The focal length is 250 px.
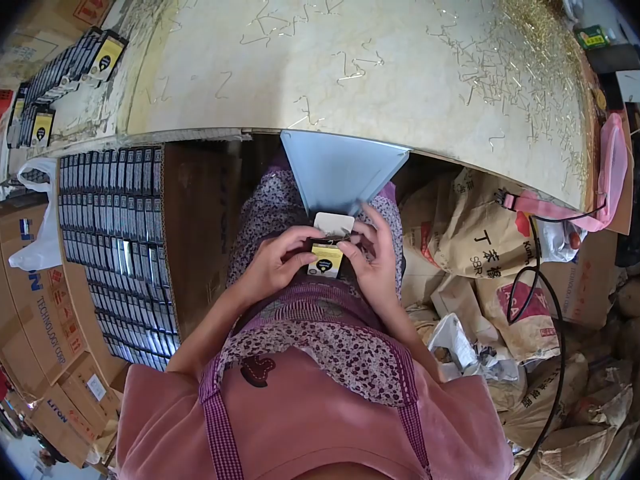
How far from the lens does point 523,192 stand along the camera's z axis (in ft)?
1.316

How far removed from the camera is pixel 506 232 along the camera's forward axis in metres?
0.464

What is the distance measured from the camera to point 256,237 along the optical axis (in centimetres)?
43.7

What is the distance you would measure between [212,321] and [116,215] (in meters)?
0.239

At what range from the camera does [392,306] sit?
0.328 meters

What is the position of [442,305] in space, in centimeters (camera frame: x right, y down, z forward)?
(51.6, 27.6, 92.4)

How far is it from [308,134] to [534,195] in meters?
0.494

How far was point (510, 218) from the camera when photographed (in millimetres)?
445

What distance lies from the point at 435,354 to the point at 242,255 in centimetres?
83.5

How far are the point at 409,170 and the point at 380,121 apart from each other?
2.389ft

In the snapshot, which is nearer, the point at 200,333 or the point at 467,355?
the point at 200,333

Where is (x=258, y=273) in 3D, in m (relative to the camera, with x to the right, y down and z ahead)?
(-0.080, 0.043, 0.311)

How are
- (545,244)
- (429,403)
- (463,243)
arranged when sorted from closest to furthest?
(429,403) → (545,244) → (463,243)

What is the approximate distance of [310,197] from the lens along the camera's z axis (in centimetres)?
33.6

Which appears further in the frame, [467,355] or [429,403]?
[467,355]

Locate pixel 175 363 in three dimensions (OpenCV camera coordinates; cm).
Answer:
(-22.4, 18.8, 29.6)

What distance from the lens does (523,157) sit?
25.1cm

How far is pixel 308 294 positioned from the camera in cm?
33.6

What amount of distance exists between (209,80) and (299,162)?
0.509ft

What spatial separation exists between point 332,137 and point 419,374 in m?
0.271

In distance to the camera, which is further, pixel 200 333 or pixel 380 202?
pixel 380 202

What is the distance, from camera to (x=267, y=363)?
0.204m

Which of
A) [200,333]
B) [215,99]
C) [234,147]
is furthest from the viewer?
[234,147]
